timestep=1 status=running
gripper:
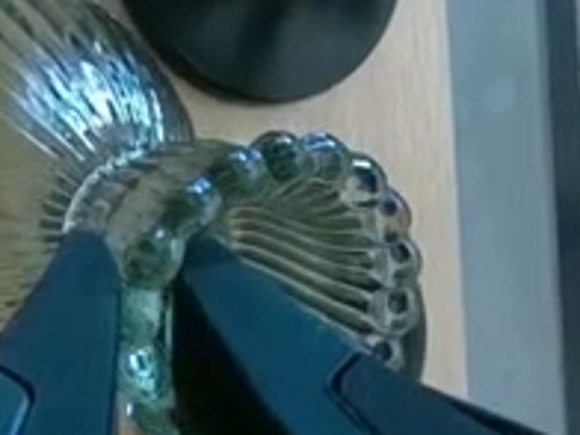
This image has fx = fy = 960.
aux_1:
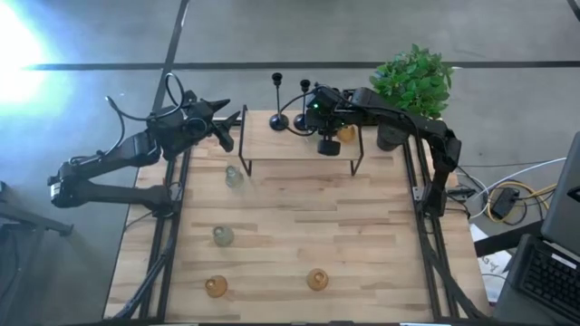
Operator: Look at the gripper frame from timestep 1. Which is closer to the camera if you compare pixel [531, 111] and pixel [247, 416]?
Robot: pixel [247, 416]
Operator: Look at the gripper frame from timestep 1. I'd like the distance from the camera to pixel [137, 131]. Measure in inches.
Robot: 5.6 inches
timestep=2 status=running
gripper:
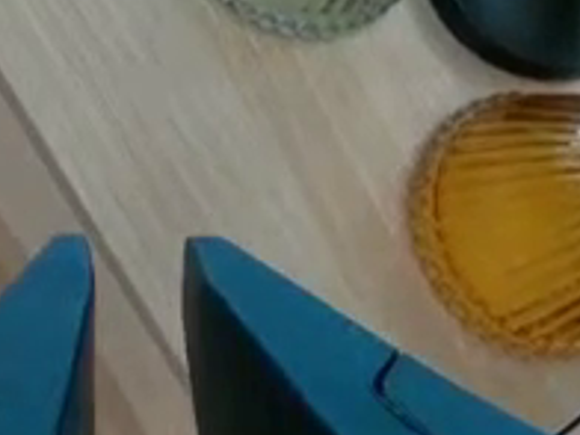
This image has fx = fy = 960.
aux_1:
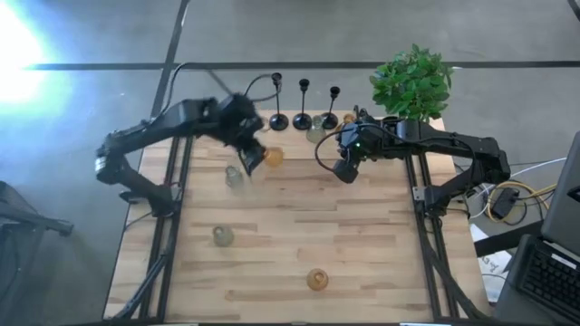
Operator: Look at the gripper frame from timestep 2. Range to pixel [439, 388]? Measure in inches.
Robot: 3.0 inches
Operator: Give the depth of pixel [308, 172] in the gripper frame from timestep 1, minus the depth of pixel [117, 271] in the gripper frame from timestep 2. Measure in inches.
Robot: -4.4 inches
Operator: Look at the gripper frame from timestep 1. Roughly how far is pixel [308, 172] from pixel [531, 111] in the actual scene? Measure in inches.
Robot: 62.2 inches
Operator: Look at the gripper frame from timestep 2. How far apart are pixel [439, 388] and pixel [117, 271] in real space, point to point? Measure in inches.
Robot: 6.6 inches
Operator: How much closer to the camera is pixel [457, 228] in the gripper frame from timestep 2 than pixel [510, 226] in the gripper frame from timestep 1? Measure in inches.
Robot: 55.1 inches
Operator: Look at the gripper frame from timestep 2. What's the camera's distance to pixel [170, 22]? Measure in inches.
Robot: 9.7 inches
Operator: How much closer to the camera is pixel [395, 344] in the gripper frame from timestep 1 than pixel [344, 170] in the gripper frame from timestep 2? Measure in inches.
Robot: 5.0 inches
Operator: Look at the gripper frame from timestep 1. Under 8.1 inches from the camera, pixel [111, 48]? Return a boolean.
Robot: true
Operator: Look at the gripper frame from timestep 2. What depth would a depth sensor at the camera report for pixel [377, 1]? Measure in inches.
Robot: 10.3 inches
